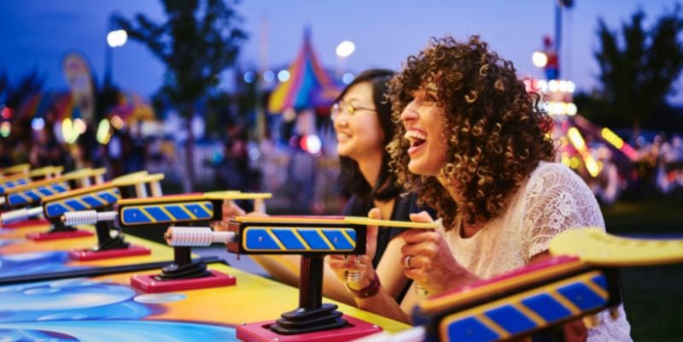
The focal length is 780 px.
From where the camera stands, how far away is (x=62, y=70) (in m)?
15.2

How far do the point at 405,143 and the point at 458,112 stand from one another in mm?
440

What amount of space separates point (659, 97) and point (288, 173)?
1272 cm

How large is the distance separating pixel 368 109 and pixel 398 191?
359mm

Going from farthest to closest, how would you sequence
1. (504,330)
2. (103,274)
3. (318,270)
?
(103,274) → (318,270) → (504,330)

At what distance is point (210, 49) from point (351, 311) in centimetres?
1582

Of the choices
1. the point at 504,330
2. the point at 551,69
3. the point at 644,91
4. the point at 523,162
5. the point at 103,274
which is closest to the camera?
the point at 504,330

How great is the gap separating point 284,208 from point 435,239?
40.2 feet

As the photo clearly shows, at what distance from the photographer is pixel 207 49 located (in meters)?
17.1

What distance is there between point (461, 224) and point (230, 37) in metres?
15.7

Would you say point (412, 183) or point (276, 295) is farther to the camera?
point (412, 183)

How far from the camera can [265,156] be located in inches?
639

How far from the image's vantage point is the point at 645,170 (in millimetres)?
18078

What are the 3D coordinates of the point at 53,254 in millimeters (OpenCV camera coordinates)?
(-1118, 323, 3023)

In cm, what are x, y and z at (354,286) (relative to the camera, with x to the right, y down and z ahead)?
(3, 30, 202)

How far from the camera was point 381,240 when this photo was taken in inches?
118

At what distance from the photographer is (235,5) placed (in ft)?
58.6

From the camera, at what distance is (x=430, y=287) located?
1807mm

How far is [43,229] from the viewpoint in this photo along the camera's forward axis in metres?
3.89

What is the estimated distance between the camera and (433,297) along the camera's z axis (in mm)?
1002

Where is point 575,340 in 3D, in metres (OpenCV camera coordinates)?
(0.39, 0.28, 1.29)

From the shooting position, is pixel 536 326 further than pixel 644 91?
No

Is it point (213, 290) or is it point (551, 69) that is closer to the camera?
point (213, 290)
